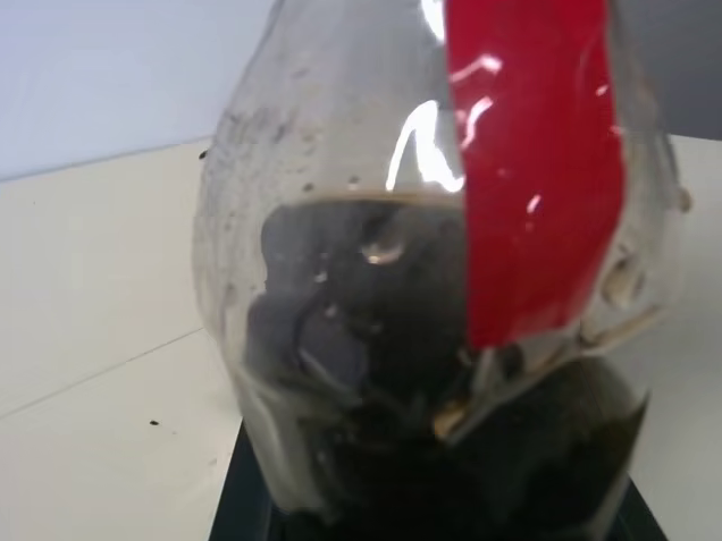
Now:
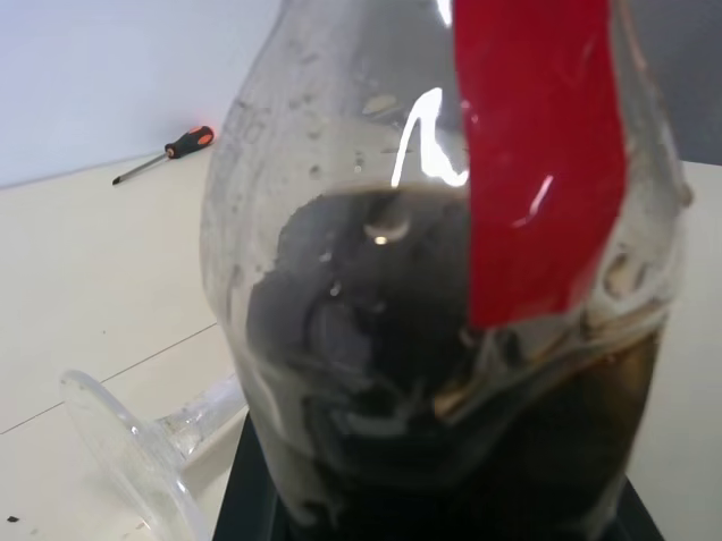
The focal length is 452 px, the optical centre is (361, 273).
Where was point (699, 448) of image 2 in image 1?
out of view
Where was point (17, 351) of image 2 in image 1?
[133, 295]
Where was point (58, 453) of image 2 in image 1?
[182, 377]
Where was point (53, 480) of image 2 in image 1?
[182, 398]
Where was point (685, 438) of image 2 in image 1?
out of view
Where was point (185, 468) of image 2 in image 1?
hidden
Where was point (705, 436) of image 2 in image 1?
out of view
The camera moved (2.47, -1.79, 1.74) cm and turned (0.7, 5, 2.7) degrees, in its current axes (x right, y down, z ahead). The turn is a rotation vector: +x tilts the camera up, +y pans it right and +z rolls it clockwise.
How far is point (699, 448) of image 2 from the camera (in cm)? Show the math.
Same point in image 1: out of view, so can't triangulate
Estimated depth ≈ 16.6 cm
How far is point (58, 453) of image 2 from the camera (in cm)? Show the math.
Same point in image 1: (182, 377)
Lens distortion: small
Without the rotation = (182, 377) rotated by (-0.7, -5, -2.7) degrees = (140, 397)
Disparity in x = 140 - 58 = 82 px
Pixels from centre = 140 - 361 = -221 px
Depth = (focal length · move right - pixels from centre · move ahead) / disparity = (452 · 2.47 - (-221) · 1.74) / 82 = (1116.44 - (-384.54)) / 82 = 1500.98 / 82 = 18.3 cm
